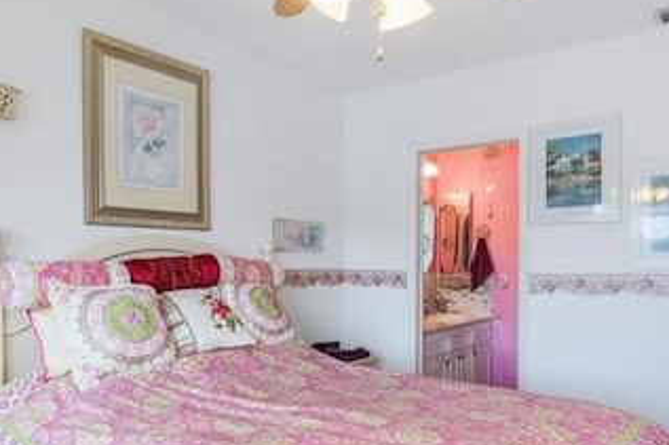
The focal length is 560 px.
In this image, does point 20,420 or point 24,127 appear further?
point 24,127

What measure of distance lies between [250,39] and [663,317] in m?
2.62

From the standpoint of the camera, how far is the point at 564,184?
10.3ft

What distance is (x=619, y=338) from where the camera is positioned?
292 cm

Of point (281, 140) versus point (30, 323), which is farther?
point (281, 140)

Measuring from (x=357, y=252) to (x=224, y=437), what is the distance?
2.52m

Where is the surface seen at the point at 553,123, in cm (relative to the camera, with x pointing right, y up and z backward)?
(123, 54, -318)

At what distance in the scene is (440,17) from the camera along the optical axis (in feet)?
9.33

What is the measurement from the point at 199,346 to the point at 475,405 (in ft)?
3.54

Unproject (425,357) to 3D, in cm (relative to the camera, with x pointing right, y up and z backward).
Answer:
(62, -93, -375)

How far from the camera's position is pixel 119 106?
8.53 ft

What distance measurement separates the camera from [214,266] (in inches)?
105

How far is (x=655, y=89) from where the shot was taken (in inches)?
114

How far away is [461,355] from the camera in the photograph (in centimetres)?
417

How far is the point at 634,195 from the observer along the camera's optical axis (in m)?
2.93

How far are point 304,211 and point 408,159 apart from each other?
77cm

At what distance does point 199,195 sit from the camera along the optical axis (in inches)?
116

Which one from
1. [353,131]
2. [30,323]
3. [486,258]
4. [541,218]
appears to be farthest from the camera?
[486,258]

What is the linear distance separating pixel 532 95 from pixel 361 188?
126 cm

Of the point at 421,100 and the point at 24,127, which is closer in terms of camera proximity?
the point at 24,127

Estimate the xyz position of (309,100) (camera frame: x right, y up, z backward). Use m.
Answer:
(-0.17, 0.79, -3.76)

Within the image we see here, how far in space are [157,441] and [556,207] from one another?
2.53 metres

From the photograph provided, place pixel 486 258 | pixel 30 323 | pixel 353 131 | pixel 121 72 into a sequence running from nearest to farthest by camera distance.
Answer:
1. pixel 30 323
2. pixel 121 72
3. pixel 353 131
4. pixel 486 258
